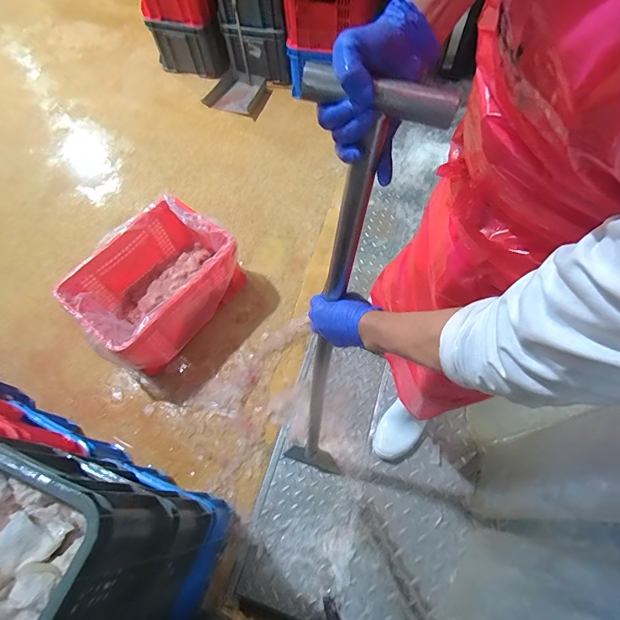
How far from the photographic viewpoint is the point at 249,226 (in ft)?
5.224

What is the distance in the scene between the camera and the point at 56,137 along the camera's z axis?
1.921 metres

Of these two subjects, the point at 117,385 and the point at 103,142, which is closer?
the point at 117,385

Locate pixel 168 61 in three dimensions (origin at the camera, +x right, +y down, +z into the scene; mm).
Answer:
(-756, -1332, 2024)

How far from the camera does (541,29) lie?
0.189 meters

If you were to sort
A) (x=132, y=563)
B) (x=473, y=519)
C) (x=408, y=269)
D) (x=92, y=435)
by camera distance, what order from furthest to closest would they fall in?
(x=92, y=435), (x=473, y=519), (x=408, y=269), (x=132, y=563)

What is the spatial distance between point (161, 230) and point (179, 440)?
74.2 centimetres

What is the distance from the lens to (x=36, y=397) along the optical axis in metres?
1.286

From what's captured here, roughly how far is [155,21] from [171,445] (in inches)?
79.00

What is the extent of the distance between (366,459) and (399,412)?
0.176 metres

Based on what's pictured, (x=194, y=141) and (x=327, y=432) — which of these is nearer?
(x=327, y=432)

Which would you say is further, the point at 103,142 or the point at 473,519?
the point at 103,142

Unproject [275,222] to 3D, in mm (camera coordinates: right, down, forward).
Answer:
(-146, -368, 1601)

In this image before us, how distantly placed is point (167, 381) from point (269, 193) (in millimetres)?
907

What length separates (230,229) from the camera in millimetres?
1579

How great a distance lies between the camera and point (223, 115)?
6.268 feet

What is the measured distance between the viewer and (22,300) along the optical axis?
151.3 centimetres

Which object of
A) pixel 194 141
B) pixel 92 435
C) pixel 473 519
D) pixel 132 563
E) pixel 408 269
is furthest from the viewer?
pixel 194 141

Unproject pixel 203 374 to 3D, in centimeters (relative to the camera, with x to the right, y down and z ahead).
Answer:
(-37.0, 22.4, 131.7)

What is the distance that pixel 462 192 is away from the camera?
0.447 m

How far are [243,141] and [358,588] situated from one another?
5.917 ft

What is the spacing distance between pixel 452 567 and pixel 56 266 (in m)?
1.772

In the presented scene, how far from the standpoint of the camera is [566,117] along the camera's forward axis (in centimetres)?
19.7
